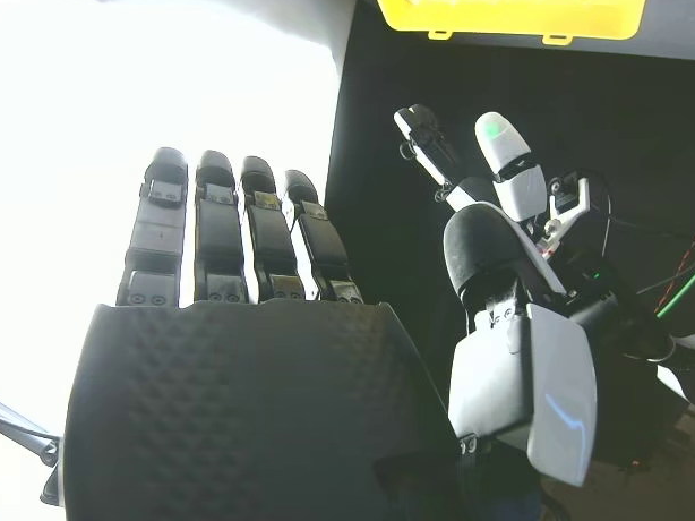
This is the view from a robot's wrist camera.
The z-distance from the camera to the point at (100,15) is 13.8 inches.
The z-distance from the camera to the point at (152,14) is 14.9 inches.
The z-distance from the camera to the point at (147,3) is 14.7 inches.
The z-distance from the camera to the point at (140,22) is 14.8 inches.
